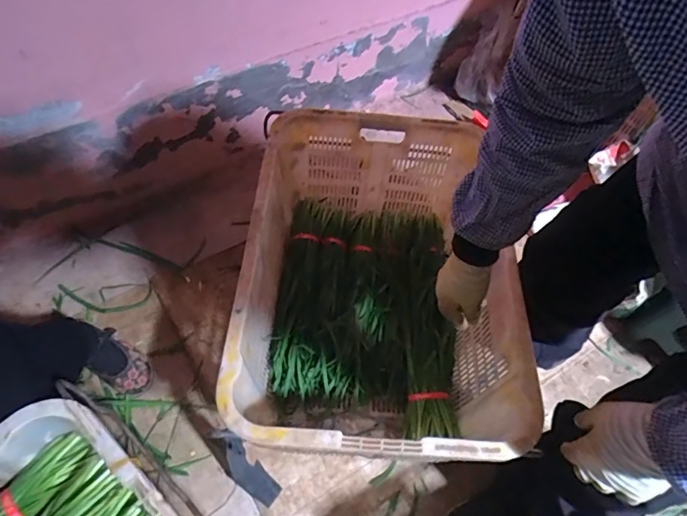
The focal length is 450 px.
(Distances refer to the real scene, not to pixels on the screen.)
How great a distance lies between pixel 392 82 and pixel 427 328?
1060 millimetres

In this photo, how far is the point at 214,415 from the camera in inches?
41.30

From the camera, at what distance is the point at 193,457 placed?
0.99 meters

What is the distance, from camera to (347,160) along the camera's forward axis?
1182mm

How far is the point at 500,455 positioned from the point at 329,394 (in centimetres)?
45.8

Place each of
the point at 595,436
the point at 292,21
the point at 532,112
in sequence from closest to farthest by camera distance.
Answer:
the point at 532,112 < the point at 595,436 < the point at 292,21

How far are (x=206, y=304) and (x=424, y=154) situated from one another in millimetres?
698

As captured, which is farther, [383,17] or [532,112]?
[383,17]

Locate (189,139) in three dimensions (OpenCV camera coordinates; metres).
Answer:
(-0.517, -0.399, 1.522)

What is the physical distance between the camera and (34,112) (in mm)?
1223

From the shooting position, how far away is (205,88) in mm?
1431

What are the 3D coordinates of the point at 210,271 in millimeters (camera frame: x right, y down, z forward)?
(-383, 40, 1304)

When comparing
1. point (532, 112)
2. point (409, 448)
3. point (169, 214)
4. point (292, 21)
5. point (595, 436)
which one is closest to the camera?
point (532, 112)

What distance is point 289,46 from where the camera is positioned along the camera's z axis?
4.689ft

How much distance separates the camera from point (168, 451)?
3.251 ft

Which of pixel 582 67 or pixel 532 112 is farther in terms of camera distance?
pixel 532 112

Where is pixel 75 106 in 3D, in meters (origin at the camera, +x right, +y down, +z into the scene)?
(-0.755, -0.425, 1.276)

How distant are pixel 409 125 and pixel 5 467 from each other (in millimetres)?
973

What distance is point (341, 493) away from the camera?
95.9 centimetres

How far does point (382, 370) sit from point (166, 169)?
101.9 centimetres

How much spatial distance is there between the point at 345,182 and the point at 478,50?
2.414 feet

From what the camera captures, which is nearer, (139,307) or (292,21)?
(139,307)

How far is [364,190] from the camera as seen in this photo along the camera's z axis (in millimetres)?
1234
